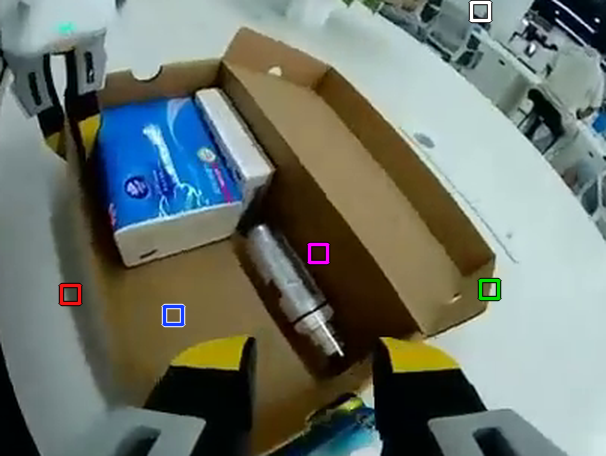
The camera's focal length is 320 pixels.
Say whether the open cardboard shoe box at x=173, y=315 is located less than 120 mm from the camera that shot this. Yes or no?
no
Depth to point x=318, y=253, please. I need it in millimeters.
231 mm
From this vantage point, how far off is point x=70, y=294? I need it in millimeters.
193 mm
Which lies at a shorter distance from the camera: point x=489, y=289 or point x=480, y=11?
point x=489, y=289
